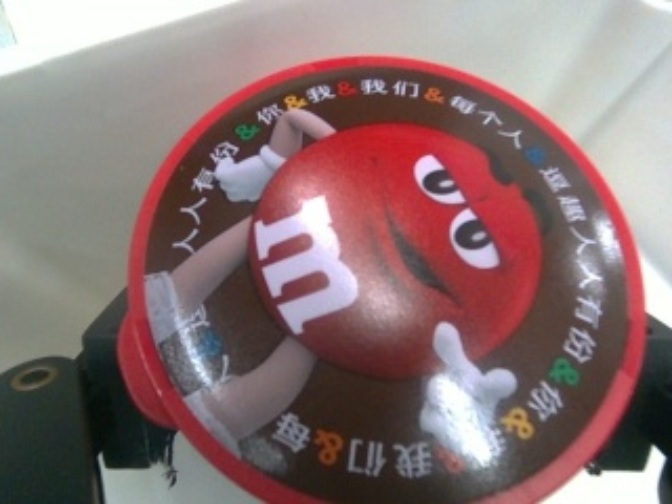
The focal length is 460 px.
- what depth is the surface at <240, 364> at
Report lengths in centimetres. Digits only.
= 4.7
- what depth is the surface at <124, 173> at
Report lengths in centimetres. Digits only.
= 8.2
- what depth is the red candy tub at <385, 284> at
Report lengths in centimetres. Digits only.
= 5.0
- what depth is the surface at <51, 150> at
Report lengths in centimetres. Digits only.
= 7.1
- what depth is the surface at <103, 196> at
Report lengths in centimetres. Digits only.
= 8.4
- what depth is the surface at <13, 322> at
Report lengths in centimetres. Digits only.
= 8.5
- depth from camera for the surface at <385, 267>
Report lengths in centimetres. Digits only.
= 5.1
